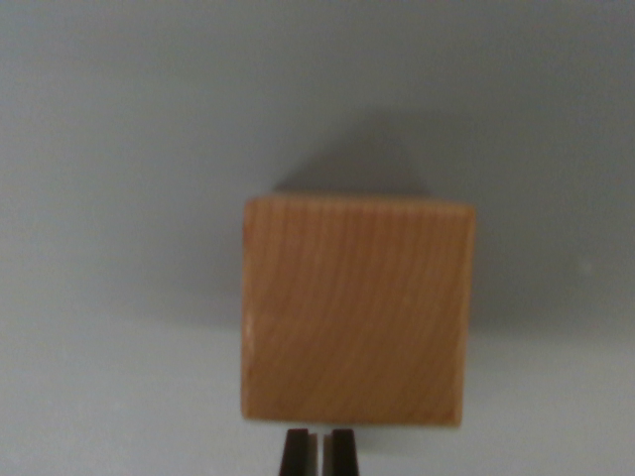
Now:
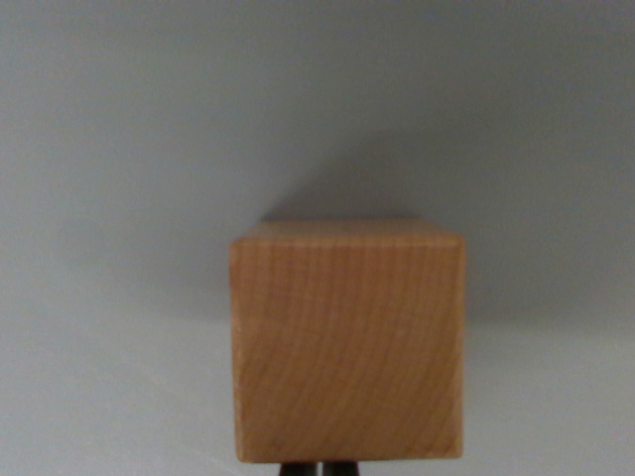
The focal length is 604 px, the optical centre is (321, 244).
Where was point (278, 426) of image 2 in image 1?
moved
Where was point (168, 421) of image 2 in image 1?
[180, 19]
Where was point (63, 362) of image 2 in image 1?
out of view
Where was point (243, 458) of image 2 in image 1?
moved
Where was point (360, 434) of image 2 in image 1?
moved
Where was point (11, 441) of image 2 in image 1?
[14, 42]
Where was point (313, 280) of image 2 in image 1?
moved
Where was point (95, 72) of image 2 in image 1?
out of view
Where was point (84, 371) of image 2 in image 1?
out of view
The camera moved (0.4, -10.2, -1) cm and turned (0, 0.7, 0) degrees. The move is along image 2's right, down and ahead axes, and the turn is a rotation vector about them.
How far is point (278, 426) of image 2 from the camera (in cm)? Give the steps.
Same point in image 1: it moved, so can't triangulate
Estimated depth ≈ 11.4 cm
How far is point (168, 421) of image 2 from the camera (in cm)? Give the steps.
Same point in image 1: (180, 19)
Lens distortion: small
Corrected for the turn = (180, 19) rotated by (0, -0.7, 0) degrees = (172, 18)
Disparity in y = 18 − 421 = -403 px
Pixels from centre = 18 − 244 = -226 px
Depth = (focal length × move down − pixels from centre × move ahead) / disparity = (604 × (-10.2) − (-226) × (-1)) / (-403) = (-6160.8 − 226) / (-403) = -6386.8 / (-403) = 15.8 cm
